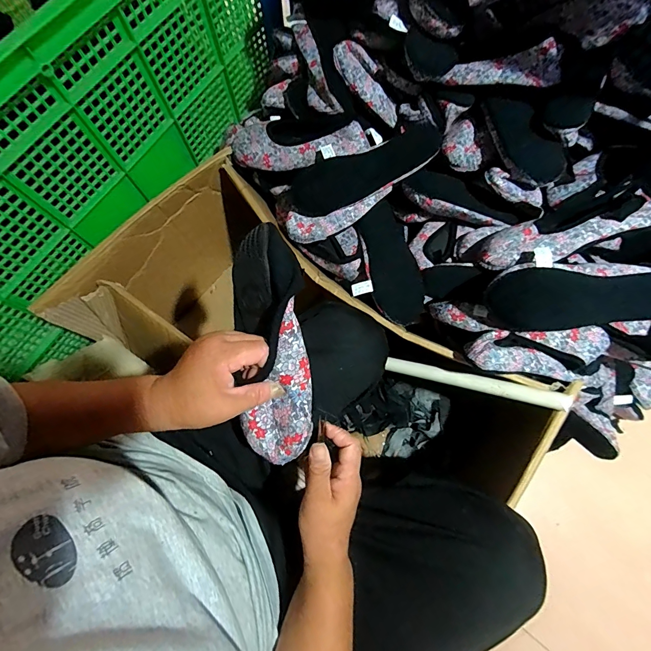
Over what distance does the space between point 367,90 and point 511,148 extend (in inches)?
10.67

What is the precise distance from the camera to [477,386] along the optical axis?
0.58 meters

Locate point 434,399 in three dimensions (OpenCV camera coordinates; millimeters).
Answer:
(227, 155, 758)

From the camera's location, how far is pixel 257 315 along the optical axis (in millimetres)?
378

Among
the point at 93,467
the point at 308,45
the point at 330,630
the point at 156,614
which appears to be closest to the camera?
the point at 156,614

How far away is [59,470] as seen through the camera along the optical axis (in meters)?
0.27

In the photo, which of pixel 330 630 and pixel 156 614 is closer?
pixel 156 614

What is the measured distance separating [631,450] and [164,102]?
3.993 ft

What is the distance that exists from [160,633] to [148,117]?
0.73 meters

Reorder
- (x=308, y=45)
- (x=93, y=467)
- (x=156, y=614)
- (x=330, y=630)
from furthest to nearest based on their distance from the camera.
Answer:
(x=308, y=45), (x=330, y=630), (x=93, y=467), (x=156, y=614)

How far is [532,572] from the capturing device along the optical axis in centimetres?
37.3

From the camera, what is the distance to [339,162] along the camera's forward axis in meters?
0.62

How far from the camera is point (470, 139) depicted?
645 millimetres

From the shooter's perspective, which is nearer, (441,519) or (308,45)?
(441,519)

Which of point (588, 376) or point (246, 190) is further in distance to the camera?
point (246, 190)

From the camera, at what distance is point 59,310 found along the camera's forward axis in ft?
2.04

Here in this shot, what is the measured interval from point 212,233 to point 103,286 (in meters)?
0.24

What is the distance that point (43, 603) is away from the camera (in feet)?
0.67

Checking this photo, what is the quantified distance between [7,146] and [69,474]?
47.7 cm

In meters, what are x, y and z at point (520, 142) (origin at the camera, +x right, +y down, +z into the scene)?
(0.331, -0.310, 0.613)

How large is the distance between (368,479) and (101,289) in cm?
55.3

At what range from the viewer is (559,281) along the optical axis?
0.51m

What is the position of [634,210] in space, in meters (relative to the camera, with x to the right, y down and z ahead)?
(0.453, -0.169, 0.531)
